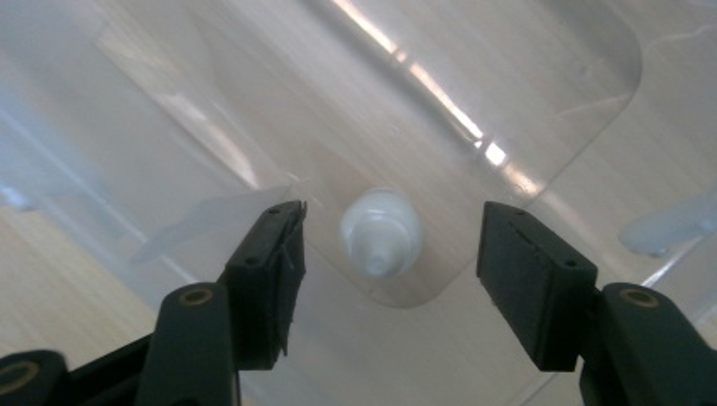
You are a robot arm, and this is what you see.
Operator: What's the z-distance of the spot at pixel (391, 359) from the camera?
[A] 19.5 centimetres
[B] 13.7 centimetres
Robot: A
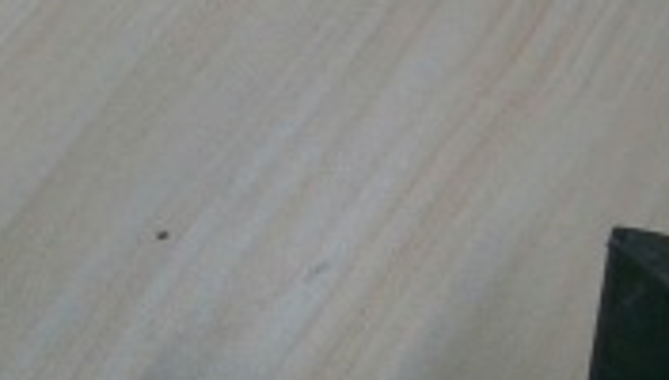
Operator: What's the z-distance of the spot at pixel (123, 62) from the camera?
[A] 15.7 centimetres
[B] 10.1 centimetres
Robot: A
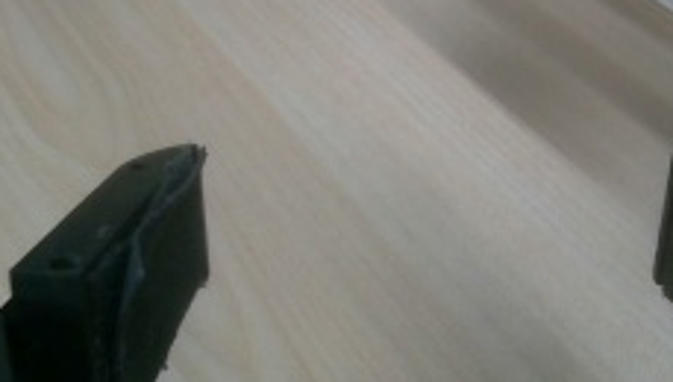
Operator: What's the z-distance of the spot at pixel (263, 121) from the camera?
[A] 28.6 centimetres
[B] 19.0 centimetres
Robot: B
